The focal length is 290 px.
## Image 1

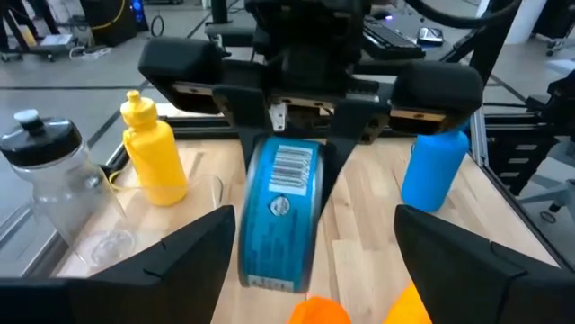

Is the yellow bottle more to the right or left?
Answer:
left
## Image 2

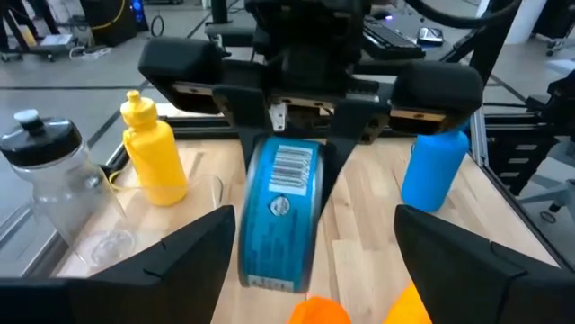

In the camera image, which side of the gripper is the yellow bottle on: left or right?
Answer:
left
